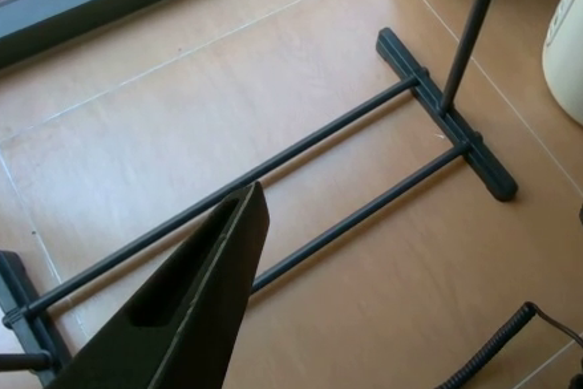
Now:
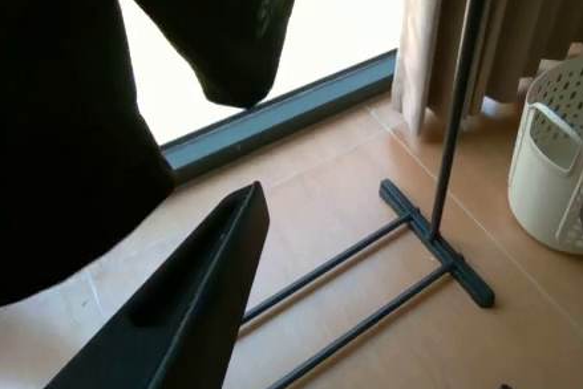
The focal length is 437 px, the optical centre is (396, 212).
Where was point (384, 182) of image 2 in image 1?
[383, 32]
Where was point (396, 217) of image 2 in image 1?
[398, 80]
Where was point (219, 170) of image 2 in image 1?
[162, 5]
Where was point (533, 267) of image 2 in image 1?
[565, 153]
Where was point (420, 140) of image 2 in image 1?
out of view
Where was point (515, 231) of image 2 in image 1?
[548, 107]
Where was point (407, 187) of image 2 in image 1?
[412, 40]
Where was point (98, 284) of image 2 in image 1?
[9, 156]
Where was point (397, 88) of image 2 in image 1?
out of view
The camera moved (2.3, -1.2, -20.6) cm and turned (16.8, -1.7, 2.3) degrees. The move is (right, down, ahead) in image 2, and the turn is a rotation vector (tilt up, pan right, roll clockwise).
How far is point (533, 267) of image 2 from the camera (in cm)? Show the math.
In image 1: (565, 153)
Lens distortion: small
With the camera's turn undone = (565, 153) rotated by (-16.8, 1.7, -2.3) degrees = (580, 275)
Disparity in x = 580 − 533 = 47 px
Pixels from centre = 580 − 396 = 184 px
Depth = (focal length × move right − pixels from centre × move ahead) / disparity = (437 × 2.3 − 184 × (-20.6)) / 47 = (1005.1 − (-3790.4)) / 47 = 4795.5 / 47 = 102.0 cm
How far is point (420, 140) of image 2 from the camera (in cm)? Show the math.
In image 1: out of view, so can't triangulate
Depth by eye ≈ 122.2 cm
